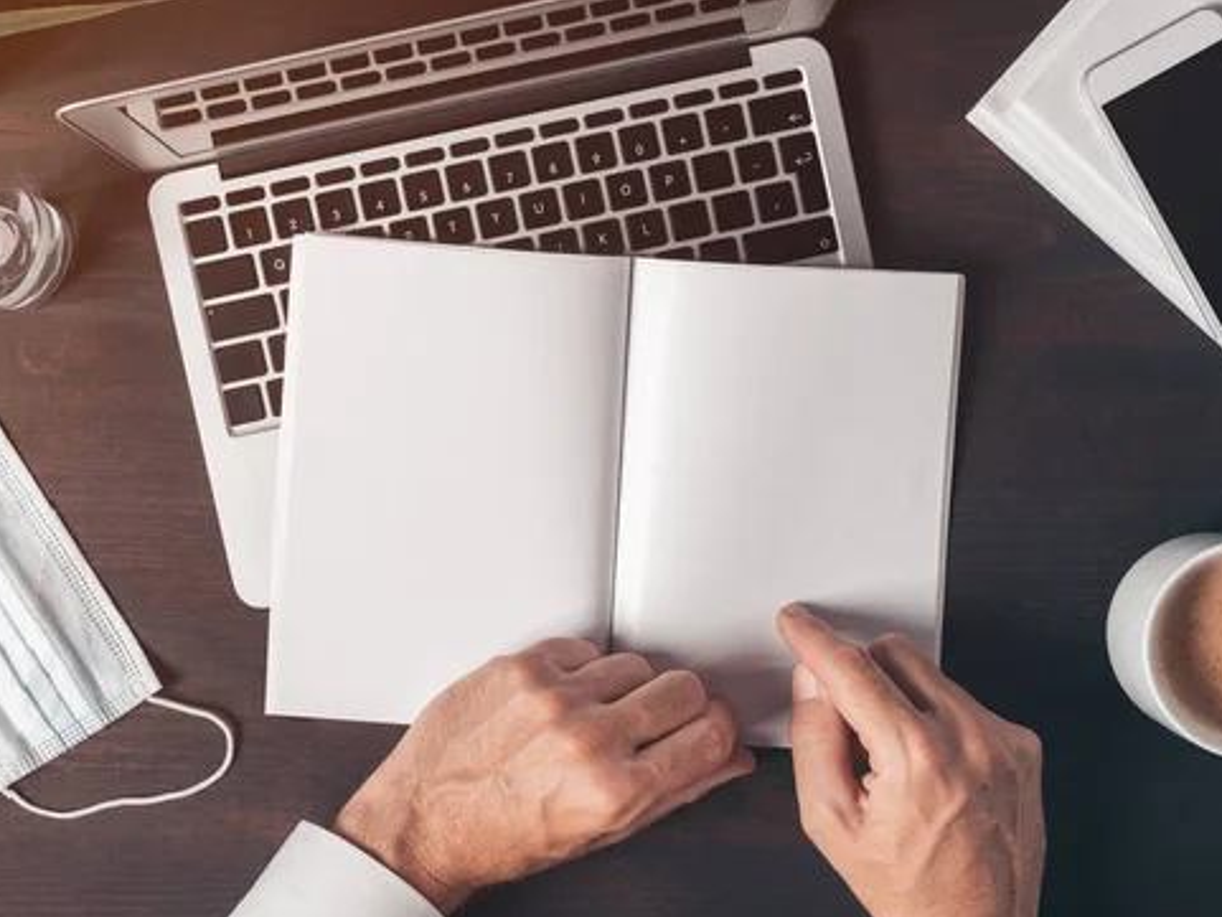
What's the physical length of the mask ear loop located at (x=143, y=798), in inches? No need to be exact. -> about 4 inches
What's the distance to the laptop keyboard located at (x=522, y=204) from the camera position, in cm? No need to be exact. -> about 85 centimetres
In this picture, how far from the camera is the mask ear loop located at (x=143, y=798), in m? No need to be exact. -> about 0.87 metres
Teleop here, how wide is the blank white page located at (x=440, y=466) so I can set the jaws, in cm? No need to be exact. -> about 15 centimetres
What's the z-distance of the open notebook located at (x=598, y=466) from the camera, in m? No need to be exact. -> about 0.84 metres
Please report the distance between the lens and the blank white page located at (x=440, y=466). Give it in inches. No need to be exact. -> about 33 inches
